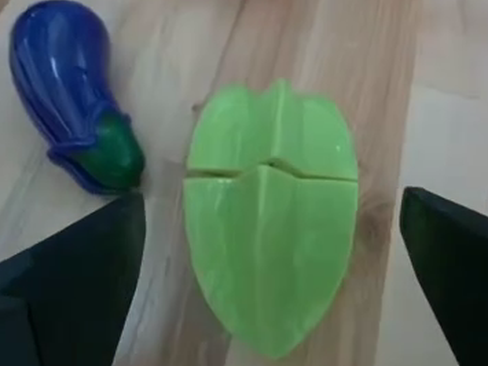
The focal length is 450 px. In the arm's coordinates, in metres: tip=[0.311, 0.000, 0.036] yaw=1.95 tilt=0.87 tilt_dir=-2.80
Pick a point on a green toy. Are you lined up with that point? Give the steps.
Green toy: pixel (270, 185)
Spot straight below the gripper: (268, 217)
Gap right in the image ≈ 0.001 m
Gap up in the image ≈ 0.008 m
Image right, in the arm's axes = (cos(yaw), sin(yaw)) = (cos(1.95), sin(1.95)) = (-0.370, 0.929)
Image up, in the arm's axes = (-sin(yaw), cos(yaw)) = (-0.929, -0.370)
Move = gap right × image right + gap up × image up = 0.001 × (-0.370, 0.929) + 0.008 × (-0.929, -0.370) = (-0.008, -0.002) m
Target = tip + move = (0.311, 0.000) + (-0.008, -0.002) = (0.303, -0.002) m
Length of the move = √((-0.008)² + (-0.002)²) = 0.008 m
Lined up (within 0.02 m)? 0.008 < 0.02, so yes
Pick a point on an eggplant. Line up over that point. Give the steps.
Eggplant: pixel (58, 54)
Spot straight below the gripper: (268, 217)
Gap right in the image ≈ -0.066 m
Gap up in the image ≈ 0.059 m
Image right, in the arm's axes = (cos(yaw), sin(yaw)) = (cos(1.95), sin(1.95)) = (-0.370, 0.929)
Image up, in the arm's axes = (-sin(yaw), cos(yaw)) = (-0.929, -0.370)
Move = gap right × image right + gap up × image up = -0.066 × (-0.370, 0.929) + 0.059 × (-0.929, -0.370) = (-0.030, -0.083) m
Target = tip + move = (0.311, 0.000) + (-0.030, -0.083) = (0.281, -0.083) m
Length of the move = √((-0.030)² + (-0.083)²) = 0.088 m
Lined up before moving (within 0.02 m)? 0.088 ≥ 0.02, so no
